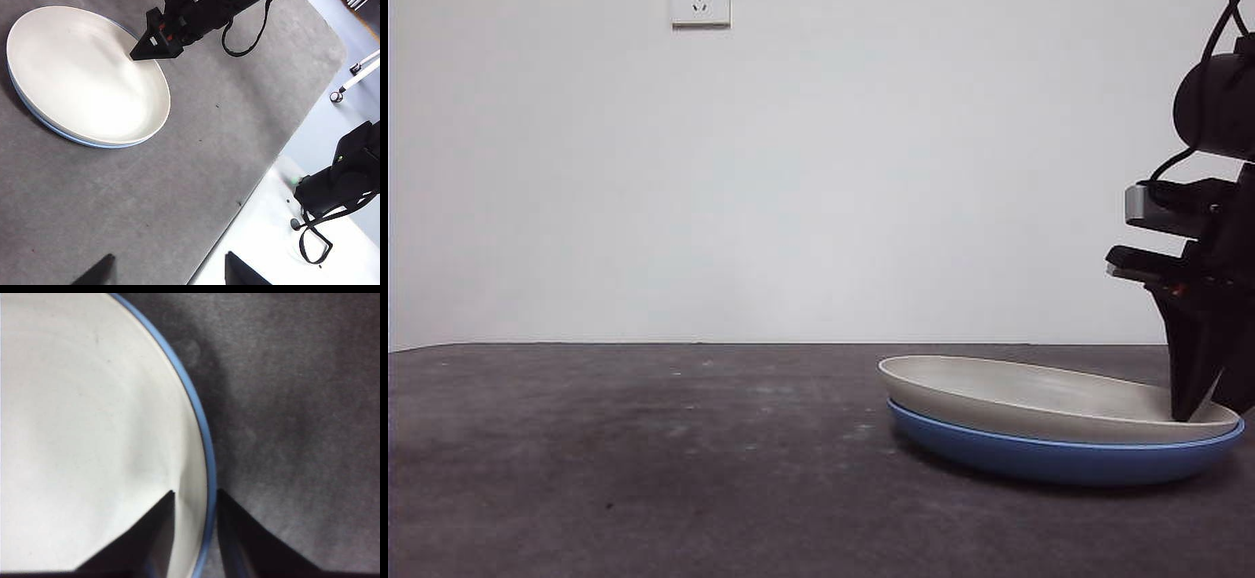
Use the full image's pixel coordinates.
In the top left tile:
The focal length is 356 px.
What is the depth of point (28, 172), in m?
0.376
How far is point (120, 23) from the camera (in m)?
0.535
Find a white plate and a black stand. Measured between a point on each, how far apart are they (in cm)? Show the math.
White plate: pixel (83, 71), depth: about 46.0 cm
Black stand: pixel (346, 169), depth: about 46.1 cm
Gap across the image: about 36.1 cm
Depth gap = 46.1 - 46.0 = 0.1 cm
Distance = sqrt(gap across the image^2 + depth gap^2) = sqrt(36.1^2 + 0.1^2) = 36.1 cm
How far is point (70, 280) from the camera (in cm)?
35.5
